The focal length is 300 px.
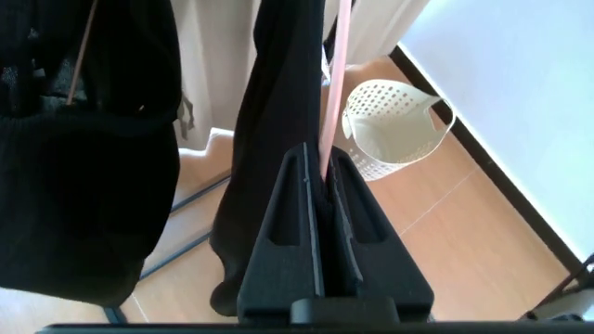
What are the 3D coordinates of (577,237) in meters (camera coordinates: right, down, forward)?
(1.253, 0.314, 1.316)

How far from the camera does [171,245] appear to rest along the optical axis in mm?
1156

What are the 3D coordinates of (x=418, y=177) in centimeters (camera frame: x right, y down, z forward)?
(60.8, 5.6, 147.3)

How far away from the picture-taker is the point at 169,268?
3.706ft

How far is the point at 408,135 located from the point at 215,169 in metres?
0.85

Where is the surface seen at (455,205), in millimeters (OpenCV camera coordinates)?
(786, 192, 1460)

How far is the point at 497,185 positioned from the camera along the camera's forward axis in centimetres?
152.4

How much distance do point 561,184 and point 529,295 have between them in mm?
524

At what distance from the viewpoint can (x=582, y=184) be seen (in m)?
1.20

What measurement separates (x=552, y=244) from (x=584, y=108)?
0.71 meters

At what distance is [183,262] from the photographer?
1147 mm

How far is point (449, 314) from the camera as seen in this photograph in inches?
49.56

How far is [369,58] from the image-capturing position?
1577 millimetres

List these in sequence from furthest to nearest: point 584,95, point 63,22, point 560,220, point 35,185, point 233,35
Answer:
point 560,220 > point 584,95 > point 233,35 > point 63,22 > point 35,185

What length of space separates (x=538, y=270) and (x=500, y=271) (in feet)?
0.67

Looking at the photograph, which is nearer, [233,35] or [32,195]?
[32,195]

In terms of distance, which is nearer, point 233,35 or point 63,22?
point 63,22

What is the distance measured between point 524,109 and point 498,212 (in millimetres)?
532

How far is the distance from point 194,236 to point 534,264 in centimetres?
155.9

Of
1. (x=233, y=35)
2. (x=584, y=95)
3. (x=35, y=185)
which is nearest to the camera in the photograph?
(x=35, y=185)

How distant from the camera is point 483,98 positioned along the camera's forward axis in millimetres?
1373

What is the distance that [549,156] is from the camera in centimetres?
125.0

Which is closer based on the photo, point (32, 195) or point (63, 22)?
point (32, 195)
